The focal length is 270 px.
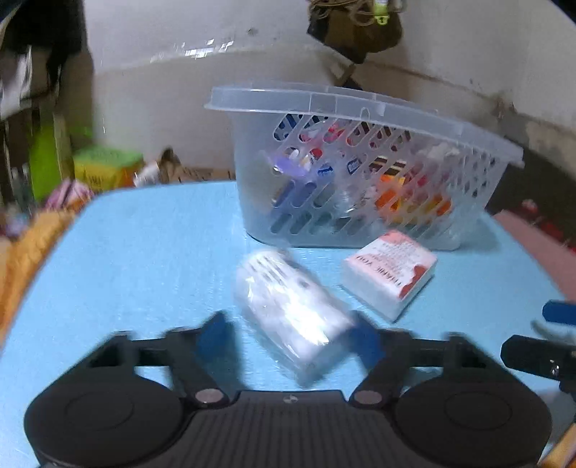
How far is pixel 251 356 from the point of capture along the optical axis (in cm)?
15.0

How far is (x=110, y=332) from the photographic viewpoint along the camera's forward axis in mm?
148

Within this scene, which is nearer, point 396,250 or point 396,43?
point 396,250

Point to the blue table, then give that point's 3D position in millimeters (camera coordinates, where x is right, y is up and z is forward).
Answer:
(144,260), at (-123, -4, 208)

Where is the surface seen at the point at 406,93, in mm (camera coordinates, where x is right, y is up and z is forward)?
(458, 626, 822)

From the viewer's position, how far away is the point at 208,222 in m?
0.256

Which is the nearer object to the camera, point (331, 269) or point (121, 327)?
point (121, 327)

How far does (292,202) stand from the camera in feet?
0.662

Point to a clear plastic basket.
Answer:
(360, 108)

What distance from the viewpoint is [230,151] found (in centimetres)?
93.3

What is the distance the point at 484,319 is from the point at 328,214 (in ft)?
0.530

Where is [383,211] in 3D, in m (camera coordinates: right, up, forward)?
(0.079, 0.037, 0.210)

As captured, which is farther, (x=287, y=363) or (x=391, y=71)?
(x=391, y=71)

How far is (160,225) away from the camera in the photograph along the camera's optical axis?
0.248 metres

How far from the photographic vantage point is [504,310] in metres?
0.184

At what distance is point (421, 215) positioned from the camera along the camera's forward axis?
213 millimetres

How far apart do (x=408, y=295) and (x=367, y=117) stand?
11.8 centimetres

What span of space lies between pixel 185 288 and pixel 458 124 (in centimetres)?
23.4

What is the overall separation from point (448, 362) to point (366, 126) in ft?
0.481
